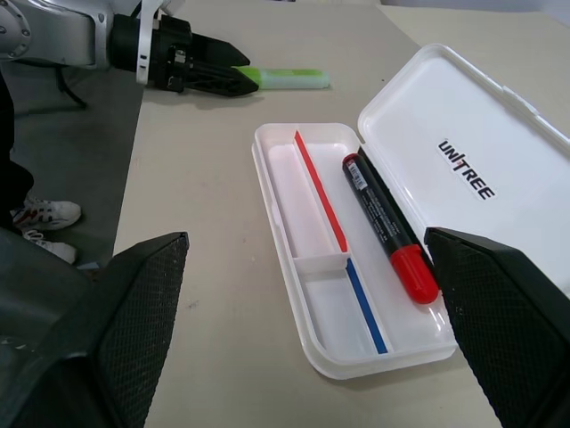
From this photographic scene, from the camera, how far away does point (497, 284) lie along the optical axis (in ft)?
0.231

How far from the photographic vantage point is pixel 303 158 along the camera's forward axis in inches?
11.11

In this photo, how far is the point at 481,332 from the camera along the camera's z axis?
0.249 feet

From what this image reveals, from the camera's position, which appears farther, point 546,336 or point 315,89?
point 315,89

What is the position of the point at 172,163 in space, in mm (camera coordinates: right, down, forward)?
(-85, -40, 277)

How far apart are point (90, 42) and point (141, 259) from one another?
0.989ft

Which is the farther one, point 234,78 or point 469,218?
point 234,78

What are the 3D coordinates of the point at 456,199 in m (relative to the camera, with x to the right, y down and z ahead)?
(0.110, -0.009, 0.220)

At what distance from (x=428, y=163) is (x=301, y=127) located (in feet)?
0.358

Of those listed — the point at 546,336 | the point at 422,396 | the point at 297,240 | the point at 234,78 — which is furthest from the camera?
the point at 234,78

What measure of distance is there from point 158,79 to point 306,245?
0.681ft

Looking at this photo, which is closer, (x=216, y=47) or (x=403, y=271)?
(x=403, y=271)

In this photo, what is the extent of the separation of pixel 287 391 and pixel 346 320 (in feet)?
0.169

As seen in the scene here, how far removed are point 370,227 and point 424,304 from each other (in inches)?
2.47

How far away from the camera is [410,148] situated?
25.4 centimetres

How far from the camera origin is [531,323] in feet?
0.203

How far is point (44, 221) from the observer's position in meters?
1.183

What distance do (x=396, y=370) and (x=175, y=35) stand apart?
301 millimetres

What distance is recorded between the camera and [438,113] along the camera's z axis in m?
0.241

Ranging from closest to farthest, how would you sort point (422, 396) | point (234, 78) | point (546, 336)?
point (546, 336) → point (422, 396) → point (234, 78)

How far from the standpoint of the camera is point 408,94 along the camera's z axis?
26.4cm

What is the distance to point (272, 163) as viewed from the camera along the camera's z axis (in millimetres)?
285

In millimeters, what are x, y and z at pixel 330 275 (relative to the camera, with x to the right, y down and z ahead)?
(31, 39, 220)
